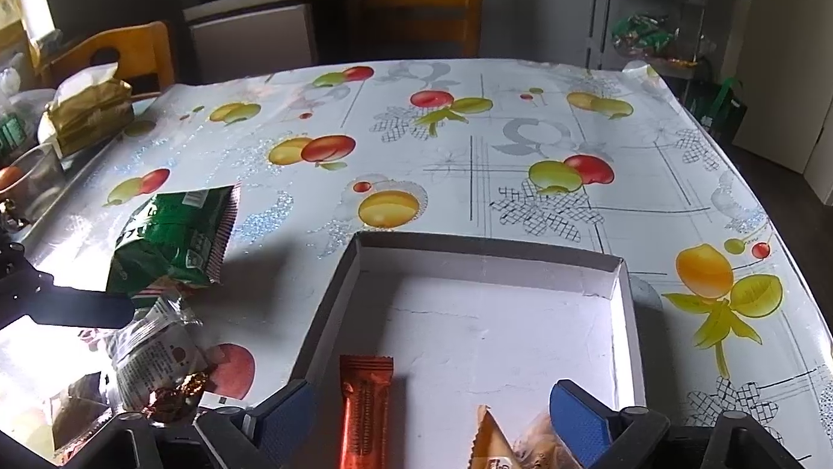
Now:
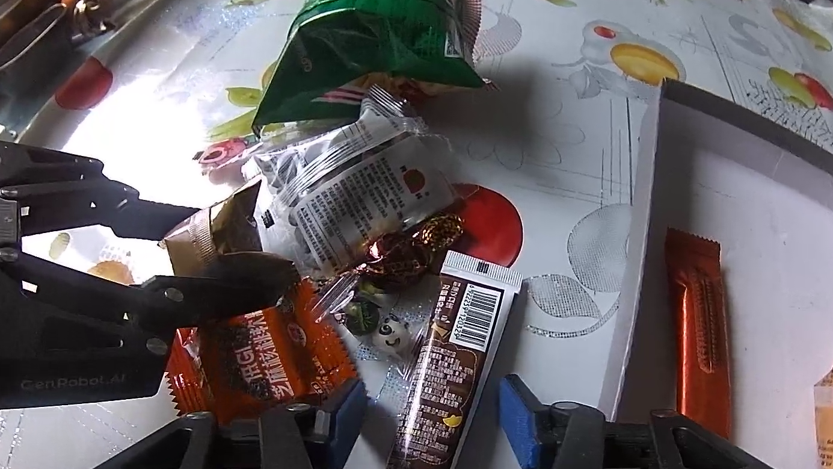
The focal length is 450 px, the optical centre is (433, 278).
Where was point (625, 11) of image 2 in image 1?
[389, 158]
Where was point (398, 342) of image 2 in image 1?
hidden
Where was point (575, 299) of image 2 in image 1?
hidden
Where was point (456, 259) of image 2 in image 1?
[208, 397]
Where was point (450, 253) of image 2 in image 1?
[205, 394]
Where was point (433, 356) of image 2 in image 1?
hidden
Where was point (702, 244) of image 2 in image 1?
[373, 362]
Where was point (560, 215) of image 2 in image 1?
[281, 357]
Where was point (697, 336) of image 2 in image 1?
[352, 432]
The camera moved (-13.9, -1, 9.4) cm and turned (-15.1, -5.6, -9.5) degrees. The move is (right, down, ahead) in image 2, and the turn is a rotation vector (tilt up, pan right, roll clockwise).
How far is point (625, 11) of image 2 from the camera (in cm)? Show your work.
In image 1: (389, 158)
Lens distortion: too large to triangulate
Depth ≈ 31.4 cm
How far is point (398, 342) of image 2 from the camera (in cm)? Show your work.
In image 1: hidden, so can't triangulate
Depth ≈ 17.3 cm
